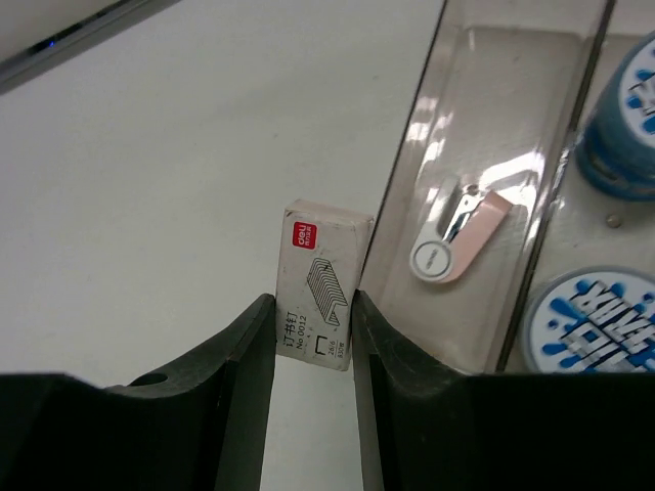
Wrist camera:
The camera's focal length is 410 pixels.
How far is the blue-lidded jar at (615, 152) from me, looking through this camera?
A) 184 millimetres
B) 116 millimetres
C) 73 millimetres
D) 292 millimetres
A
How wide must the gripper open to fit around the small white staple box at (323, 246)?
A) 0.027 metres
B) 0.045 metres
A
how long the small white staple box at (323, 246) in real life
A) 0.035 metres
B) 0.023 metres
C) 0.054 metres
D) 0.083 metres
C
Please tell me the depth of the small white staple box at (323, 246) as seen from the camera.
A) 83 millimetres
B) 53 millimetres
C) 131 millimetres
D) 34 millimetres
C
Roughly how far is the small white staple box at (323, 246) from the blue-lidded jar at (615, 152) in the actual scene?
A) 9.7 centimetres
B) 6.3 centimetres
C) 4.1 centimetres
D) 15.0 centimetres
D
